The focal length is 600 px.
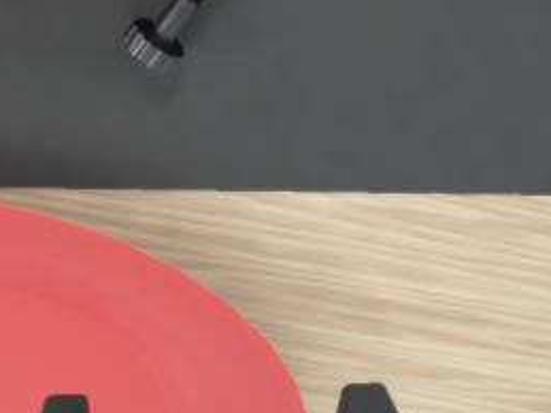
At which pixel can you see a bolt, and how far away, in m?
[160, 37], 0.132 m

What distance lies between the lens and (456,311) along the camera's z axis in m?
0.220

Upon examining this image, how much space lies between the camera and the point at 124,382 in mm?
224

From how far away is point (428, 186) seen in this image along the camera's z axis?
0.595 ft

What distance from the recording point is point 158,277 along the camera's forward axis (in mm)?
171

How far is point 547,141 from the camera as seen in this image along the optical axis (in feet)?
0.575

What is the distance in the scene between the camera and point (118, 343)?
0.689 ft
